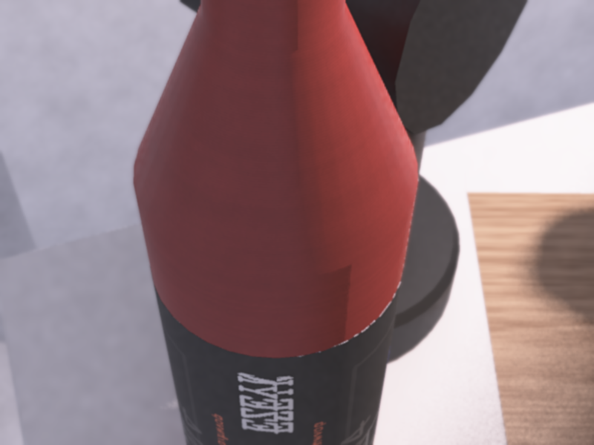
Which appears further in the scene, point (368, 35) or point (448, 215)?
point (448, 215)

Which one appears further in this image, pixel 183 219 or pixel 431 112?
pixel 431 112

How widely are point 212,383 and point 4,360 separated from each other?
3.266ft

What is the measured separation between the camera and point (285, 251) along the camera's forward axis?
0.204 metres

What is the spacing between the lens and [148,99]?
84.1cm

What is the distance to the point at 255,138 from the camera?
0.191m

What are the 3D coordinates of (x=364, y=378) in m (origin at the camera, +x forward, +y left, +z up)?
(0.266, -0.021, -0.048)

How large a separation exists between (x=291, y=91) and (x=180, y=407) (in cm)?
15.3

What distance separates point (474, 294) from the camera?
0.432 meters

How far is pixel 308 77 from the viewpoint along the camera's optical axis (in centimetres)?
18.6

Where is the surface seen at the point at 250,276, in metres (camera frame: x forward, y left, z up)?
(0.207, 0.011, -0.013)

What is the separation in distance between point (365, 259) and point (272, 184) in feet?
0.111

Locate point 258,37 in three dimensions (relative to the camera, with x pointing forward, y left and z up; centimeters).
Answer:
(17.9, 0.8, 3.8)

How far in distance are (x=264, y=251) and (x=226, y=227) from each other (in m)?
0.011

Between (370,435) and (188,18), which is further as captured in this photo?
(188,18)

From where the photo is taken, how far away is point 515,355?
0.409m

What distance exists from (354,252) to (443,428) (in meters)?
0.201

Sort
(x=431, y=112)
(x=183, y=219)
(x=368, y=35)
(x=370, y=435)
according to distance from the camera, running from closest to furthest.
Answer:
(x=183, y=219), (x=368, y=35), (x=431, y=112), (x=370, y=435)

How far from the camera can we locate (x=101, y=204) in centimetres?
92.5

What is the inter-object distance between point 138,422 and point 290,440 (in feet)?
0.436

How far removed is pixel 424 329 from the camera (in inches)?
15.82

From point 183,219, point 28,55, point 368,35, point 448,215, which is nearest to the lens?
point 183,219

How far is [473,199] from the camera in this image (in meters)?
0.471
